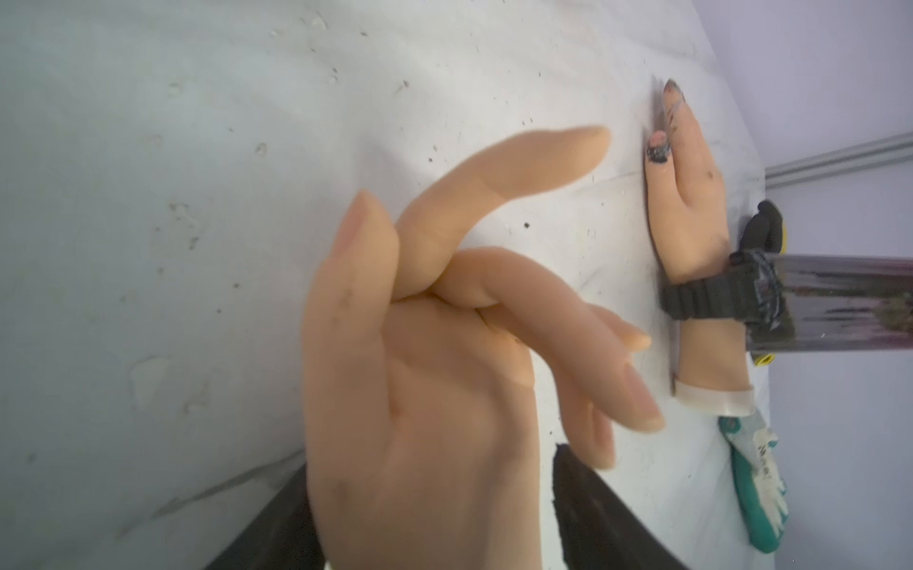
To grab the black rubber watch, do I steer left or right? right
What forward distance along the tool axis separates the fingertips from the black rubber watch? (in centimeters) 12.8 centimeters
